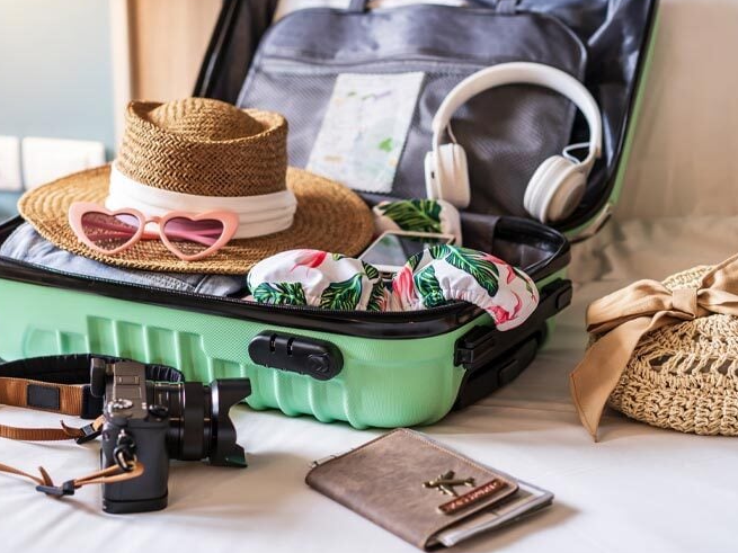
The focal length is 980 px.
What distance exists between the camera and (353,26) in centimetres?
128

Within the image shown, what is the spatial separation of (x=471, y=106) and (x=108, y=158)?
0.69 metres

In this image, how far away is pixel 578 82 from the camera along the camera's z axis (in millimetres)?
1128

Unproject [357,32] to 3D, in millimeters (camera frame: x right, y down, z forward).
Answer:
(-15, -319, 1276)

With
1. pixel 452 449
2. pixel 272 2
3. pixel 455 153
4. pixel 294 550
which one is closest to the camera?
pixel 294 550

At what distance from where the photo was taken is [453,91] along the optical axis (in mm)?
1114

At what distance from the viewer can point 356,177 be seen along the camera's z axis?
1.17 metres

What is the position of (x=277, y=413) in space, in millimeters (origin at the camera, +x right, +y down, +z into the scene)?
(-80, 121, 860)

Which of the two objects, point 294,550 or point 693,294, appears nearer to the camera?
point 294,550

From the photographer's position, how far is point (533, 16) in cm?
120

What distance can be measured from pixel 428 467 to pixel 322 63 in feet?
2.24

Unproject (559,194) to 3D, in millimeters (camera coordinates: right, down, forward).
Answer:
(205, -89, 1062)

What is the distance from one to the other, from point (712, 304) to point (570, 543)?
289 mm

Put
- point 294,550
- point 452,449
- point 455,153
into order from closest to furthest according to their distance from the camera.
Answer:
1. point 294,550
2. point 452,449
3. point 455,153

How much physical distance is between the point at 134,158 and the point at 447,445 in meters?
0.40

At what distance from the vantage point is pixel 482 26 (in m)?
1.21

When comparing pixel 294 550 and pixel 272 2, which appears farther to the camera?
pixel 272 2

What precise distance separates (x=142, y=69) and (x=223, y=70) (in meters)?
0.27

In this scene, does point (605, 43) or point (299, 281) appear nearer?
point (299, 281)

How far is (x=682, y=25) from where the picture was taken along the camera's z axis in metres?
1.21

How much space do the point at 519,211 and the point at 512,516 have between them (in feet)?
1.66

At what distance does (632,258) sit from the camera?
120 centimetres

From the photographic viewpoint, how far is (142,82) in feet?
5.15
